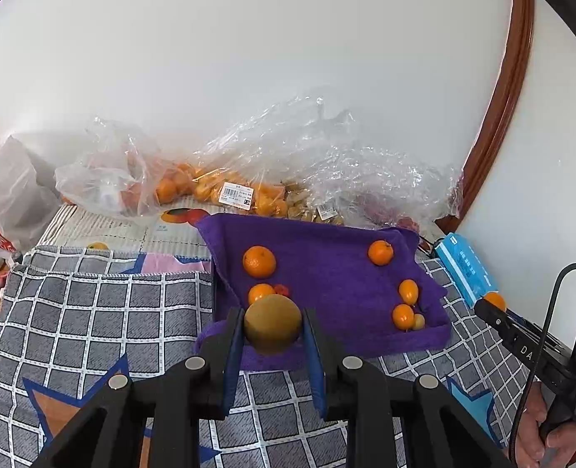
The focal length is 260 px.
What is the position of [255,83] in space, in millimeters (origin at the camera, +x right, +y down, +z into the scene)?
(-53, -271, 402)

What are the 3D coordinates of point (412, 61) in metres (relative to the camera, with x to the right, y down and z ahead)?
(0.273, -0.375, 0.412)

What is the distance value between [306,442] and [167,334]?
174 millimetres

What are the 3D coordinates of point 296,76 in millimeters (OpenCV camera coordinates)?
(20, -291, 408)

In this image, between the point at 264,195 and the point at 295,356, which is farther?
the point at 264,195

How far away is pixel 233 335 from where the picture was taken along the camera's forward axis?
0.091m

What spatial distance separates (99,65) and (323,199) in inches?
19.22

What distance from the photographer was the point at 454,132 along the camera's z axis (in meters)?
0.543

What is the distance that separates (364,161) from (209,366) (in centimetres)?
41.0

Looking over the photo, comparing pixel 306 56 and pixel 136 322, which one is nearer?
pixel 136 322

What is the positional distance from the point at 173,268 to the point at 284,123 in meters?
0.281

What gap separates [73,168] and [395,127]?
597mm

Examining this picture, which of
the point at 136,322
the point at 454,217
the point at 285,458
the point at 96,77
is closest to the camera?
the point at 285,458

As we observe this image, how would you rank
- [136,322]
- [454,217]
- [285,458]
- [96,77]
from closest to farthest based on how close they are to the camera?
[285,458], [136,322], [96,77], [454,217]

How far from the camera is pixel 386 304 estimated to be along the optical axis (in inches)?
13.60

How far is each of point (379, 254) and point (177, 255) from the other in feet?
1.014

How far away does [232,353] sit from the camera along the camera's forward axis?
0.082 metres

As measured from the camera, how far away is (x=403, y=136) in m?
0.528

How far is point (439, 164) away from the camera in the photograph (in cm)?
59.5

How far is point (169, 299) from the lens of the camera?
0.849 feet

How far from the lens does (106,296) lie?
9.20 inches

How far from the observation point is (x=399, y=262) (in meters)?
0.417

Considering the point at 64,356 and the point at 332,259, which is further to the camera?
the point at 332,259
